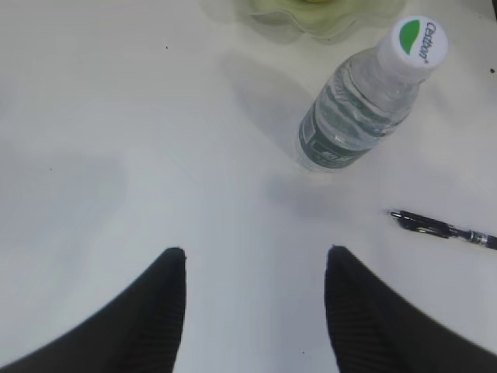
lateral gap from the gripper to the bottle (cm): 6.9 right
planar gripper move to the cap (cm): 8.1 right, then 6.3 up
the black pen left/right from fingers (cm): 14.5 right
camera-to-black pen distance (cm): 35.0
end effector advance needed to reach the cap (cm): 10.4
